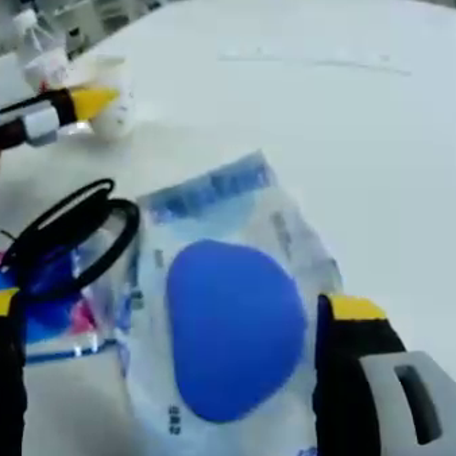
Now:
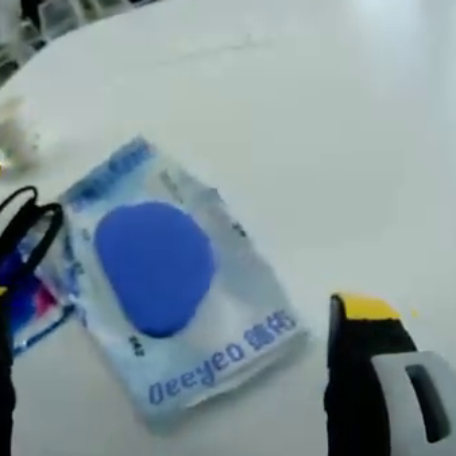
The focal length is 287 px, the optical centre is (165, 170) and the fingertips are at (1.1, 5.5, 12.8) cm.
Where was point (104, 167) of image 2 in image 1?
[206, 180]
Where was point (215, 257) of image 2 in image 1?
[305, 348]
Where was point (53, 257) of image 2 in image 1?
[112, 275]
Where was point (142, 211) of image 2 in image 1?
[237, 255]
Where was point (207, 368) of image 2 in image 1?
out of view
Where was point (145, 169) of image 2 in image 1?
[255, 199]
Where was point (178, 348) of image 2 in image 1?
[219, 441]
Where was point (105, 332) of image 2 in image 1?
[143, 390]
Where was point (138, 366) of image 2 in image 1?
[165, 440]
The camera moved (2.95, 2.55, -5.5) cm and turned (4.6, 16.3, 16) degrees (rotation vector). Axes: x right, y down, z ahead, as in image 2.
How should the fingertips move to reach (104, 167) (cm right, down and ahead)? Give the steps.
In image 1: (206, 180)
Lens distortion: small
Without the rotation = (206, 180) rotated by (-4.6, -16.3, -16) degrees = (129, 203)
Disparity in y = 203 - 167 = 36 px
Pixels from centre = 203 - 170 = 33 px
Depth = (focal length * move down - pixels from centre * move ahead) / disparity = (287 * 2.55 - 33 * (-5.5)) / 36 = (731.85 - (-181.5)) / 36 = 913.35 / 36 = 25.4 cm
Right of the camera = (x - centre x) * depth / focal length = (104 - 165) * 25.4 / 287 = -5.4 cm
Down from the camera = (y - centre y) * depth / focal length = (167 - 170) * 25.4 / 287 = -0.3 cm
Offset = (right, down, depth) - fingertips = (-5.4, -0.3, 25.4) - (1.1, 5.5, 12.8) = (-6.5, -5.8, 12.6) cm
Is that point where the fingertips would close? no
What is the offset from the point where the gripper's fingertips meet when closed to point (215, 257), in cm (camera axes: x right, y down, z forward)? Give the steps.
In image 1: (305, 348)
Lens distortion: too large to triangulate
Estimated depth ≈ 17.5 cm
Right of the camera ≈ 3.2 cm
Down from the camera ≈ 5.5 cm
Offset = (right, down, depth) - fingertips = (3.2, 5.5, 17.5) - (1.1, 5.5, 12.8) = (2.1, 0.0, 4.7) cm
Is that point where the fingertips would close? no
